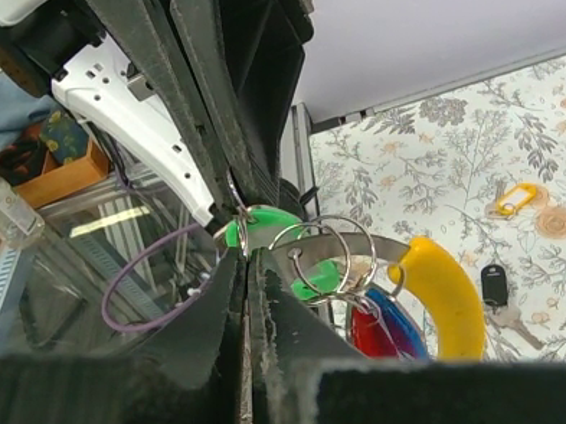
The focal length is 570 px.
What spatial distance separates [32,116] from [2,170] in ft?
0.45

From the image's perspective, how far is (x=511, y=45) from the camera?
2.535ft

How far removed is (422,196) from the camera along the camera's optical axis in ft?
2.11

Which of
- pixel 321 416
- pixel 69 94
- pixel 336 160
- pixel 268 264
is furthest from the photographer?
pixel 336 160

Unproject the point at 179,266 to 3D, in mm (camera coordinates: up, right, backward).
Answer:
(-68, -132, -712)

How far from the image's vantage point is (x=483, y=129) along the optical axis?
2.219 feet

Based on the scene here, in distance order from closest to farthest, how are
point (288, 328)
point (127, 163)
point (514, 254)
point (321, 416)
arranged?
point (321, 416) → point (288, 328) → point (514, 254) → point (127, 163)

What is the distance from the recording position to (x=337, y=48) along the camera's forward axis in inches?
30.15

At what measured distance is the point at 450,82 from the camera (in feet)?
2.59

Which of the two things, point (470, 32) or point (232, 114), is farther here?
point (470, 32)

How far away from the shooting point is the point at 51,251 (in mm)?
831

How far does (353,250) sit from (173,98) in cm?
6.8

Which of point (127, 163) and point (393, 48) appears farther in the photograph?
point (127, 163)

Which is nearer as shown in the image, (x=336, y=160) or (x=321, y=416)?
(x=321, y=416)

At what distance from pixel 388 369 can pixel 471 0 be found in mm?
780

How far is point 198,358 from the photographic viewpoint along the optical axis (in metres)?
0.08

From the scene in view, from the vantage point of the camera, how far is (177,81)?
0.16m

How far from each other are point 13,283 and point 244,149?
0.75 meters

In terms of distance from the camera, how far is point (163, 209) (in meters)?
0.80

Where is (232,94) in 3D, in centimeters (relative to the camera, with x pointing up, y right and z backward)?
(3.4, -1.5, -16.2)

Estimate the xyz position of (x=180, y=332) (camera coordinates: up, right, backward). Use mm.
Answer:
(-19, -16, -88)

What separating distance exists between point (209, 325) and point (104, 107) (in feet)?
1.47

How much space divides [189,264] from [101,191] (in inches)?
9.90
